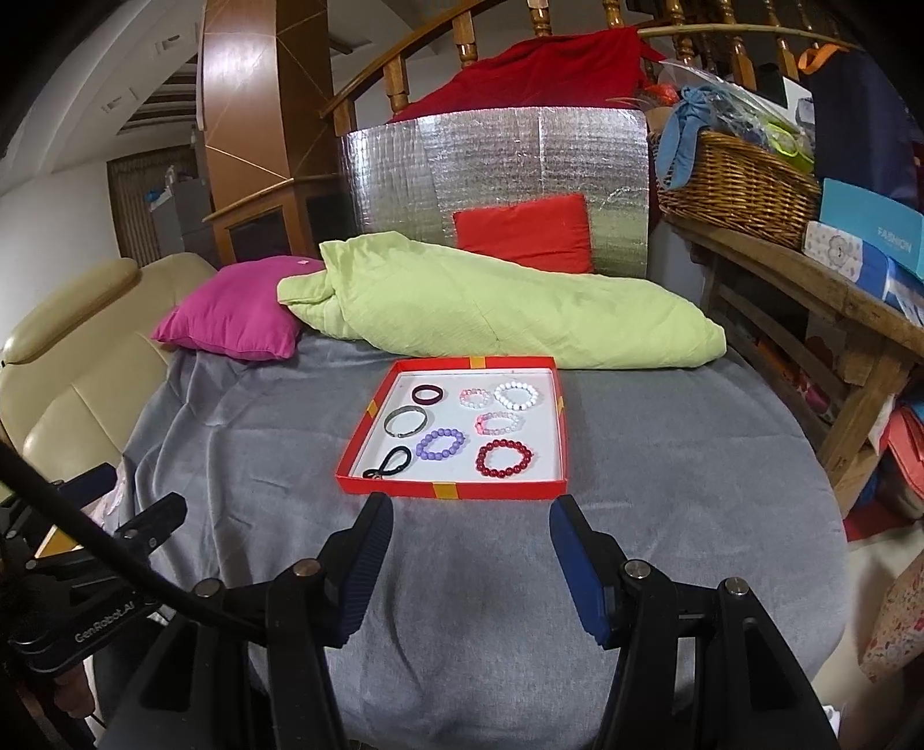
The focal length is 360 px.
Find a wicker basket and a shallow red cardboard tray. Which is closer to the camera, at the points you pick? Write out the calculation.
Wicker basket: pixel (729, 199), depth ≈ 49.3 cm
Shallow red cardboard tray: pixel (402, 488), depth ≈ 38.7 cm
Comparison: 38.7 < 49.3
Closer to the camera: shallow red cardboard tray
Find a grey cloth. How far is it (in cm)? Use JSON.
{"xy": [469, 652], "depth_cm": 25.1}
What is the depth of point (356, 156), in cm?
93.8
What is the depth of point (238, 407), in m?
0.61
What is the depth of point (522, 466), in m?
0.40
